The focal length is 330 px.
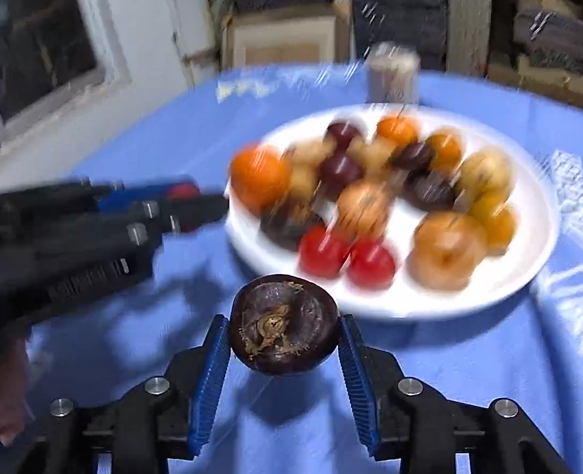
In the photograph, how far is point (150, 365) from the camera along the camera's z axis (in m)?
0.183

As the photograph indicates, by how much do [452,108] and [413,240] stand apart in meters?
0.296

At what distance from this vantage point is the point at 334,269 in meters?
0.192

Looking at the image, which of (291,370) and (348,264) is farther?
(348,264)

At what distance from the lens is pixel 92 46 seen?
1.037m

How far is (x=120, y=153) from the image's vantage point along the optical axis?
430mm

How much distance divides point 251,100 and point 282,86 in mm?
70

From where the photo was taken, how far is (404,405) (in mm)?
71

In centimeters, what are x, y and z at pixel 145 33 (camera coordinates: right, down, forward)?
(-62.6, -88.3, 113.9)

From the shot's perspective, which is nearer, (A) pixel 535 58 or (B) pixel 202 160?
(B) pixel 202 160

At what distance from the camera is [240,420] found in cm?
15.3

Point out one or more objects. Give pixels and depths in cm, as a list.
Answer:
- dark purple-brown mangosteen [283, 325]: 11.2 cm
- blue patterned tablecloth [485, 362]: 15.3 cm

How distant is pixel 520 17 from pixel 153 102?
1.548 meters

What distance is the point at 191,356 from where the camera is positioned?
0.091 m

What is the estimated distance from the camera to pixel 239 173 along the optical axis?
22.8 cm

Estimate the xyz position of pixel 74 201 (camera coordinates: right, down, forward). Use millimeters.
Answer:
(-110, -19, 142)

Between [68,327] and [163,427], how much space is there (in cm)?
21.0

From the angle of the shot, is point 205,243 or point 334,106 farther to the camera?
point 334,106
